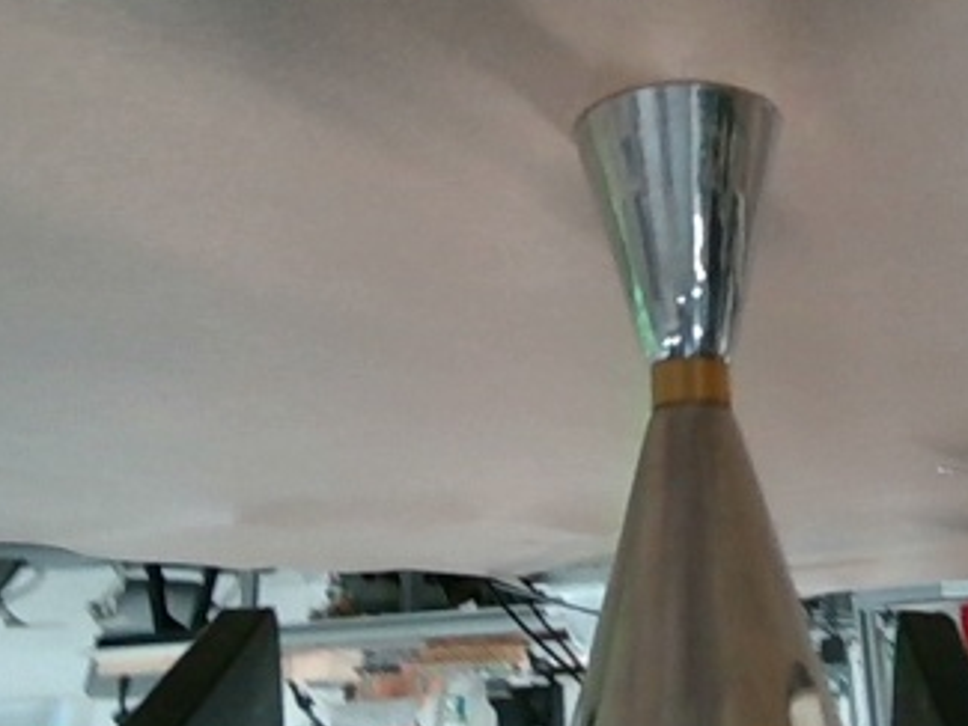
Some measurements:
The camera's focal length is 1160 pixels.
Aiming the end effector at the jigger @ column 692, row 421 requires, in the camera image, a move up.
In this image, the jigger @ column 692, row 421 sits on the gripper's right.
